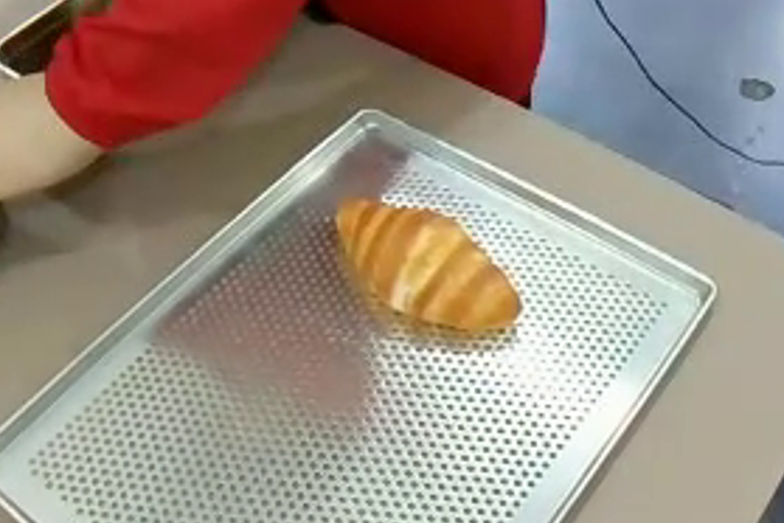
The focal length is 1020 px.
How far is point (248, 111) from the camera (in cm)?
79.6
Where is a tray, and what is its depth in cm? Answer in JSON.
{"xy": [324, 479], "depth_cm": 59.3}
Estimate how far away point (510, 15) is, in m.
0.892
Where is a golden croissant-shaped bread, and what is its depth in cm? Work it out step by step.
Location: (417, 262)
Opposite edges: (343, 245), (512, 287)
Apparent span = √((512 - 343)² + (287 - 245)²) = 174 px
True span ≈ 11.8 cm
Depth = focal length · true span / apparent span = 1020 · 11.8 / 174 = 69.2 cm
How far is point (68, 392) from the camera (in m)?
0.625
